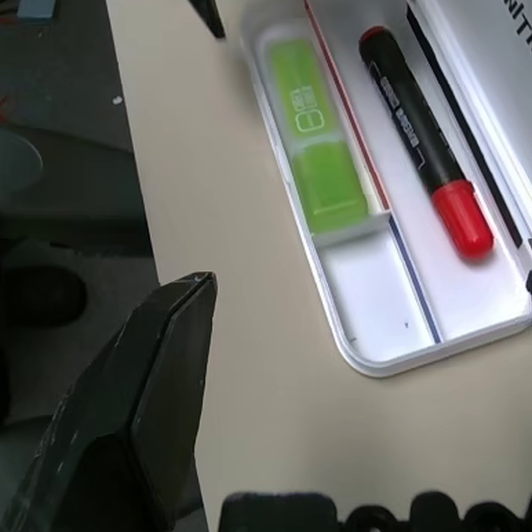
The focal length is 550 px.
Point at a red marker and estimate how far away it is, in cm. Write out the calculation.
Position in the image: (454, 199)
Edges: (408, 152), (443, 135)
Size in the image = √((443 − 408)² + (152 − 135)²) = 39 px
Actual size ≈ 1.7 cm
Depth = focal length × actual size / size in the image = 550 × 1.7 / 39 = 24.0 cm
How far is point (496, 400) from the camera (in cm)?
21.4
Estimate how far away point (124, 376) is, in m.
0.086
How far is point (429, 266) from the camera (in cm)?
23.3
